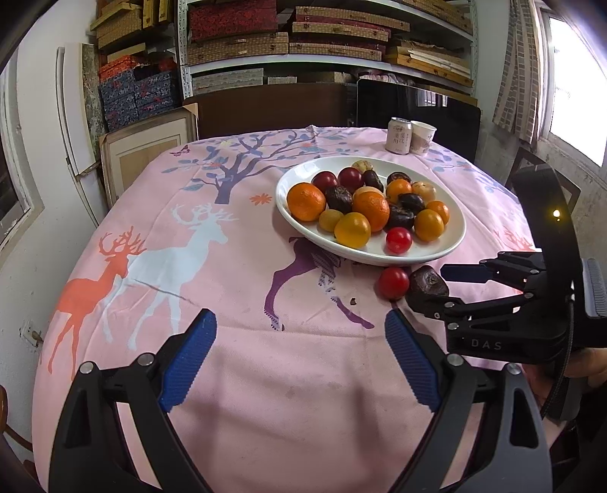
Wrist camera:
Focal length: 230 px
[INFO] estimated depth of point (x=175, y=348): 0.077 m
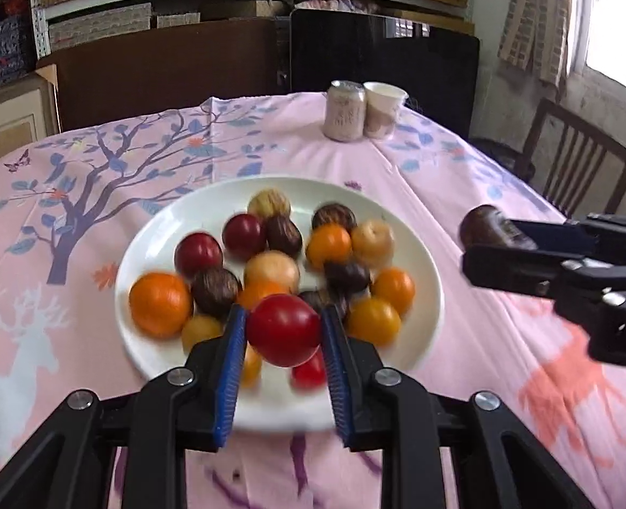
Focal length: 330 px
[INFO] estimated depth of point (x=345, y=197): 0.337 m
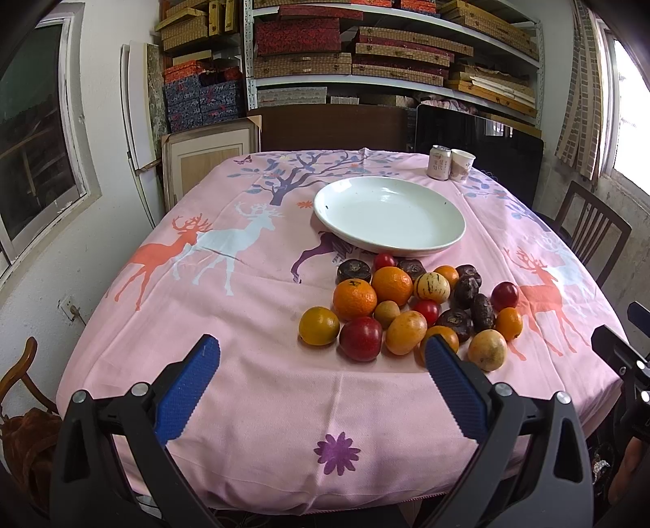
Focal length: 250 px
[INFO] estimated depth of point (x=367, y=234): 0.376 m
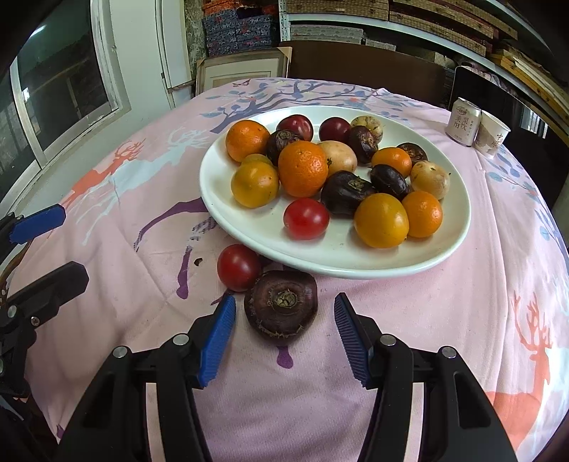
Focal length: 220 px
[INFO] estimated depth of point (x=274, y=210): 0.177 m
